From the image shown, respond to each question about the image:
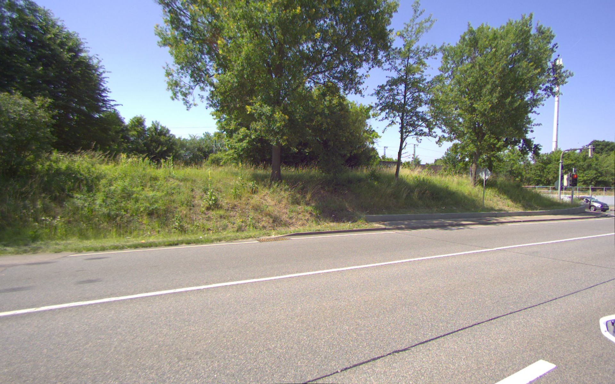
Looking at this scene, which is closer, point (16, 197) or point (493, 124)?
point (16, 197)

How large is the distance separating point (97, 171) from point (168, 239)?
6.64m

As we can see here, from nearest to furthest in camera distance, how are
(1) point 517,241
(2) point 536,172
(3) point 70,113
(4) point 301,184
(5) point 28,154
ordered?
1. (1) point 517,241
2. (5) point 28,154
3. (4) point 301,184
4. (3) point 70,113
5. (2) point 536,172

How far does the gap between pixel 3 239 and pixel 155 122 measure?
157 feet

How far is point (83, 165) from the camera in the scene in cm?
1230

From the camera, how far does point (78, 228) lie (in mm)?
9925

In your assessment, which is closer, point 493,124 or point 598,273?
point 598,273

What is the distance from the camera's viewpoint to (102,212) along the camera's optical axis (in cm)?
1075

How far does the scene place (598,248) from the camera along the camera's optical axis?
9185 millimetres

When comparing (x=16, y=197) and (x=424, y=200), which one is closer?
(x=16, y=197)

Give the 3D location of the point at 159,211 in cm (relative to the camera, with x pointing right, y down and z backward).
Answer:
(-566, 60, -1186)

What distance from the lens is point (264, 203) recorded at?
14263 millimetres

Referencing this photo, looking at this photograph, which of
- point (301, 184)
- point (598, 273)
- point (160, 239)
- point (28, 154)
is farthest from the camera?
point (301, 184)

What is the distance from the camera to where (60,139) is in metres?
18.6

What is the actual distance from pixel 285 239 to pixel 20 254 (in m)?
6.18

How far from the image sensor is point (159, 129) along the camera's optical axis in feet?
168

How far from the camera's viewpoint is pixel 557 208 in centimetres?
2385

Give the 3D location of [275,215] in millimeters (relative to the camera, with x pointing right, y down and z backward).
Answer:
(-1522, 909, -14087)

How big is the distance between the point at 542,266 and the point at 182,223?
1086cm

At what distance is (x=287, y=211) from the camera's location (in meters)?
14.6

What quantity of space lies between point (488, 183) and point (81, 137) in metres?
30.4

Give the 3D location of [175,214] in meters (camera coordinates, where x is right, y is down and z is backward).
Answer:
(-4.93, 0.70, -11.59)

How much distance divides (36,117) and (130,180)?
3.52 m
